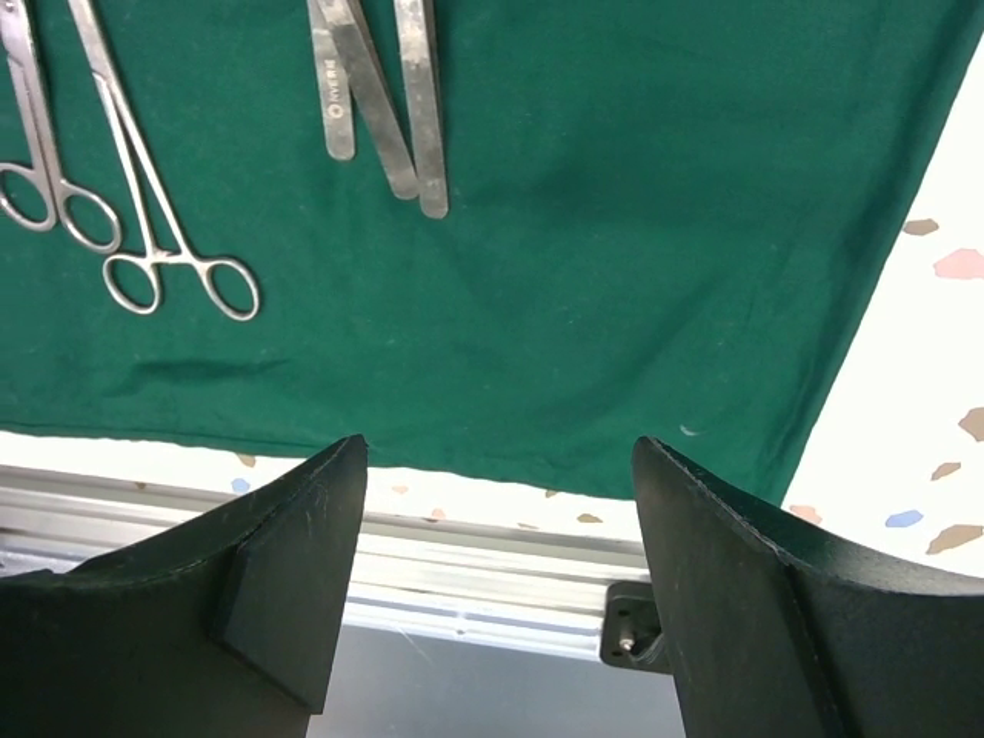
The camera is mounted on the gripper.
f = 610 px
How far would the fingers have to move in a straight line to touch the scissors near (46, 176) in centimeters?

22.0 centimeters.

